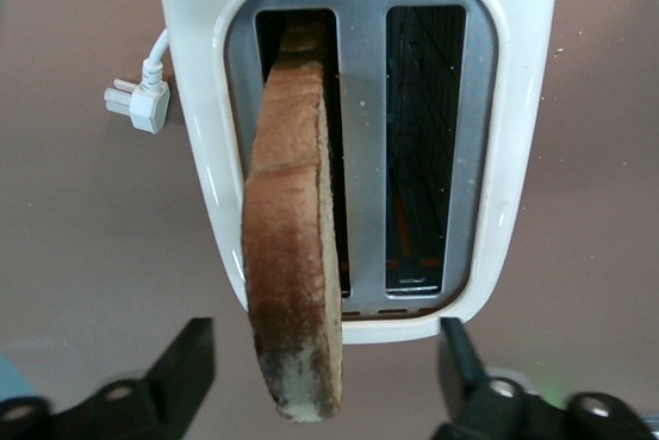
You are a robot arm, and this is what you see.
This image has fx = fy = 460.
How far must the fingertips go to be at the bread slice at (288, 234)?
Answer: My estimate: 7.3 cm.
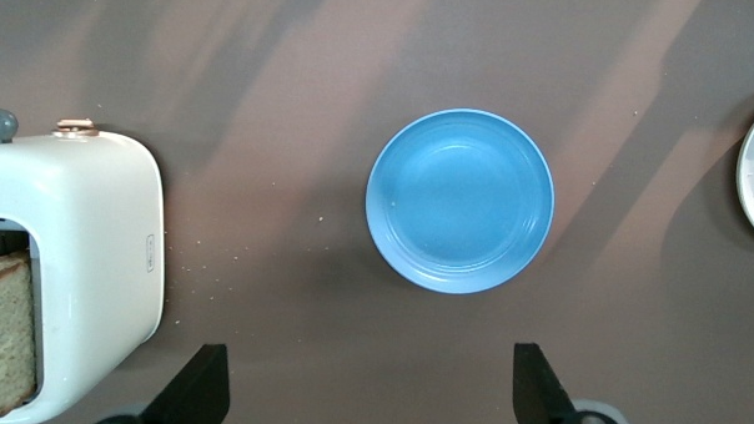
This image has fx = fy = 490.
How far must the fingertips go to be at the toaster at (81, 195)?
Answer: My estimate: 32.2 cm.
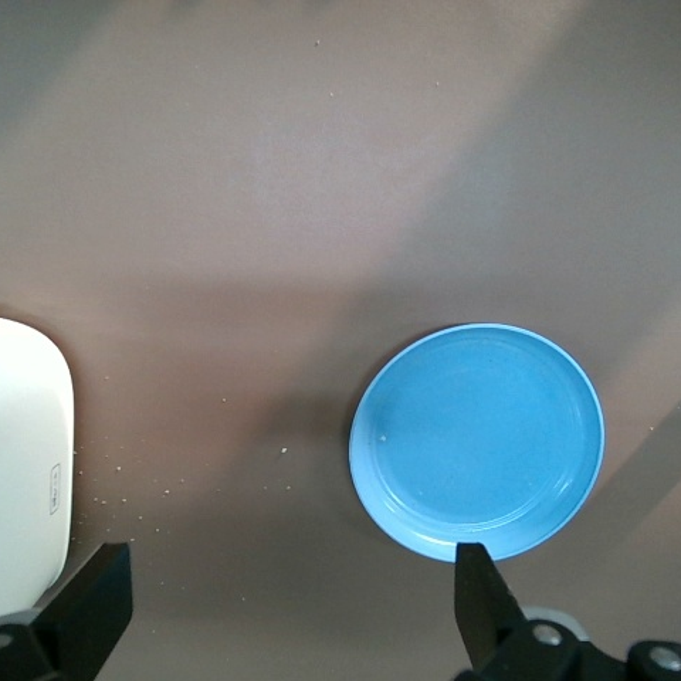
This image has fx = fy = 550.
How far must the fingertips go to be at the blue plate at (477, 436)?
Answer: My estimate: 31.1 cm.
